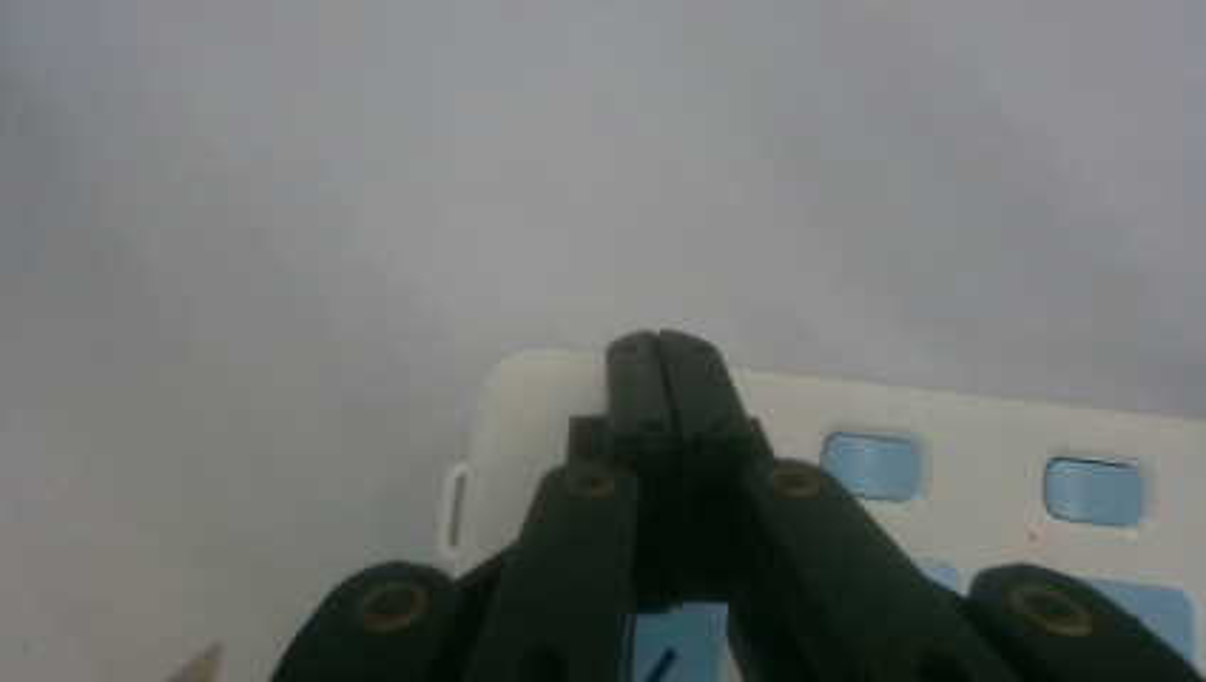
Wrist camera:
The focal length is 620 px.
1. Which half of the photo, right or left, would you crop off to get rid of the white power strip?
right
2. As a diptych made by cutting this image in two, which panel omits the white power strip, left or right?
left
